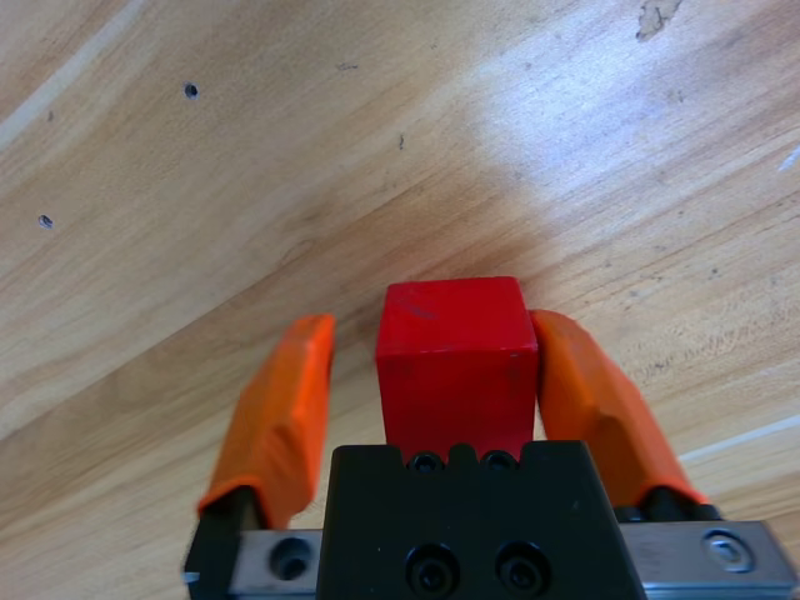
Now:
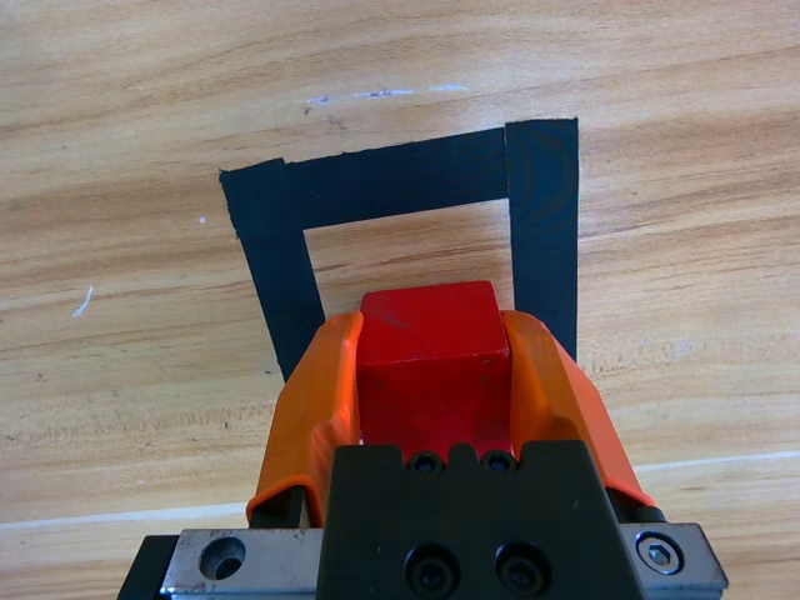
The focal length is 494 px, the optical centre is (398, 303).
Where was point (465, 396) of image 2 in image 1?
moved
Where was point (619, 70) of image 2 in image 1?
out of view
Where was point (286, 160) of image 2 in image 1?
out of view
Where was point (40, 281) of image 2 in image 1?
[743, 138]
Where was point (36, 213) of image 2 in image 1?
[762, 36]
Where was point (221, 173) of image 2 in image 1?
out of view
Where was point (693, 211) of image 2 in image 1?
out of view
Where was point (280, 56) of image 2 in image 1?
out of view
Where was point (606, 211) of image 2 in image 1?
out of view
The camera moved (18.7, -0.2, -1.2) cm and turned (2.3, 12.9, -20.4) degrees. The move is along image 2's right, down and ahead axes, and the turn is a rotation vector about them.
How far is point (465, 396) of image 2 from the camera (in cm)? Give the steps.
Same point in image 1: it moved, so can't triangulate
Depth by eye ≈ 12.2 cm
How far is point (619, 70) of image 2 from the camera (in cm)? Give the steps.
Same point in image 1: out of view, so can't triangulate
Depth by eye ≈ 12.8 cm
